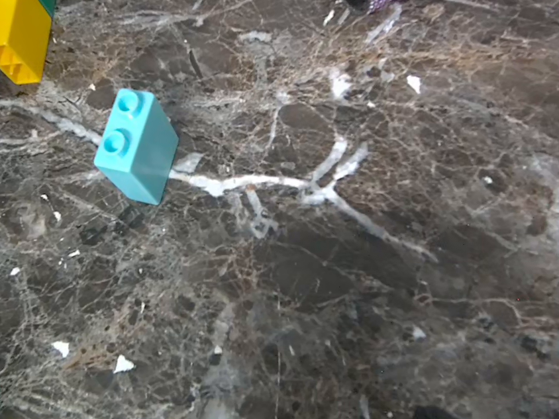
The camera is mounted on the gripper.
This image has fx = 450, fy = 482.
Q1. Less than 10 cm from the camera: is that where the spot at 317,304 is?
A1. No.

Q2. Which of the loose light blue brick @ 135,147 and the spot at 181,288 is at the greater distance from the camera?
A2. The spot at 181,288.

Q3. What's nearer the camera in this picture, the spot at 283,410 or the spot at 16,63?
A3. The spot at 283,410.

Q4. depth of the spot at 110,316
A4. 18.1 cm.

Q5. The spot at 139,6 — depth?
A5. 22.5 cm.

